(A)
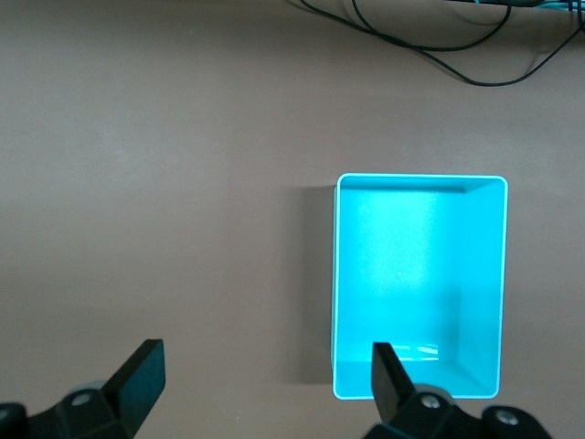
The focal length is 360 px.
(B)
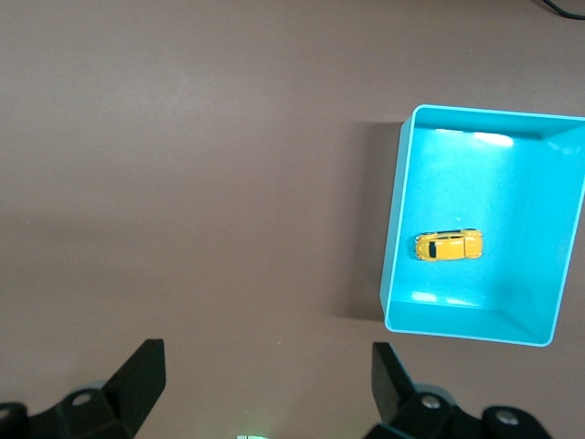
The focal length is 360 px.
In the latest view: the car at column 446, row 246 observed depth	54.8 centimetres
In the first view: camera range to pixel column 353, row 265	59.2 centimetres
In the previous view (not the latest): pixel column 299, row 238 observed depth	59.0 centimetres
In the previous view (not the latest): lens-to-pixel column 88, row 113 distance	57.5 centimetres
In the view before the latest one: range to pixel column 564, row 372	60.8 centimetres
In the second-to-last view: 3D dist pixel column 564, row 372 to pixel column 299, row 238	51.5 centimetres
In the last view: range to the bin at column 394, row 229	52.6 centimetres
